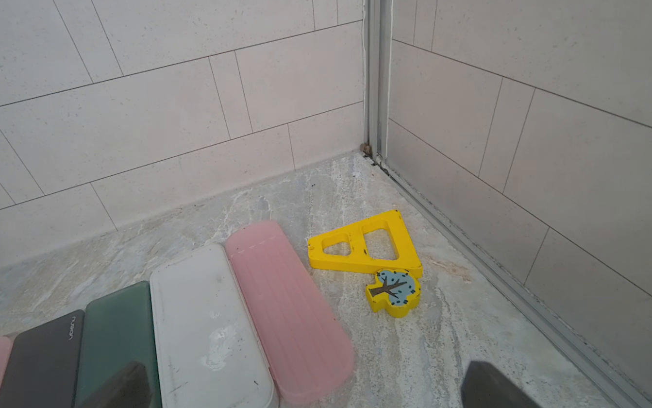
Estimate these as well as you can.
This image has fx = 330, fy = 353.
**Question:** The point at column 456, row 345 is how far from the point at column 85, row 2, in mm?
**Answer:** Roughly 526 mm.

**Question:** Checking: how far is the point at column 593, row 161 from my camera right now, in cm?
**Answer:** Approximately 29.3 cm.

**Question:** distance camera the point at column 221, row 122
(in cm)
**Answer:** Roughly 48.6 cm.

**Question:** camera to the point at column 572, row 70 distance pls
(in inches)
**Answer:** About 11.1 in from the camera.

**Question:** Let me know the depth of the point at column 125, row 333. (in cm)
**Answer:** Close to 32.5 cm.

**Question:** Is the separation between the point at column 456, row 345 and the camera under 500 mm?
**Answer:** yes

